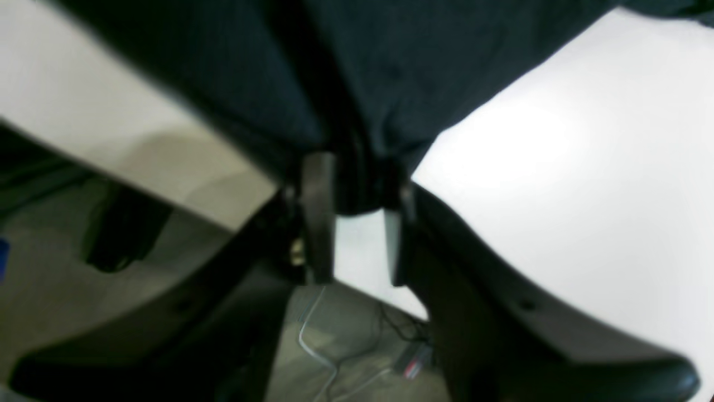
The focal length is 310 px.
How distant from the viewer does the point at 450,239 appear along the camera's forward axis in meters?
0.07

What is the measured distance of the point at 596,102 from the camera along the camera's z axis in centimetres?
14.7

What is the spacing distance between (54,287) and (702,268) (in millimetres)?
1169

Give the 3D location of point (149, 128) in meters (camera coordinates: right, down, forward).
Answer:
(-0.075, -0.026, 0.109)

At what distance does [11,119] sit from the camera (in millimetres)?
100

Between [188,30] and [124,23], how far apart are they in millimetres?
20

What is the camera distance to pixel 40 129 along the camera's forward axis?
102 millimetres

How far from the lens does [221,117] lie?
110 millimetres

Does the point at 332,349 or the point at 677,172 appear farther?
the point at 332,349

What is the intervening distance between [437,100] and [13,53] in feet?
0.47

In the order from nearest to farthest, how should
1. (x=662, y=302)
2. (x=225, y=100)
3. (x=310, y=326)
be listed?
(x=225, y=100) → (x=662, y=302) → (x=310, y=326)

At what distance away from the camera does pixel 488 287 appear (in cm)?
6.0

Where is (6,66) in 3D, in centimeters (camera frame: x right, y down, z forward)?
(-11.2, -4.3, 9.5)

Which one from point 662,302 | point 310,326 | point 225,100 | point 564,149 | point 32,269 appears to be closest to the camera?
point 225,100

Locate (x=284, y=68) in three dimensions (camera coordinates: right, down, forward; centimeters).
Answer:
(-2.5, -4.5, 10.5)

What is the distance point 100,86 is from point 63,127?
1.9cm

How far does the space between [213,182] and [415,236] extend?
0.08 meters

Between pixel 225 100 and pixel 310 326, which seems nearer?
pixel 225 100

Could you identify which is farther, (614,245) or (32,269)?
(32,269)

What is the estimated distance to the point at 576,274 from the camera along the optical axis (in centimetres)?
17.5

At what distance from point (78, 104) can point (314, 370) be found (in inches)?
46.24

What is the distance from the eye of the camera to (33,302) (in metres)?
0.76

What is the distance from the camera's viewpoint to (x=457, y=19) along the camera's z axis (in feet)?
0.37
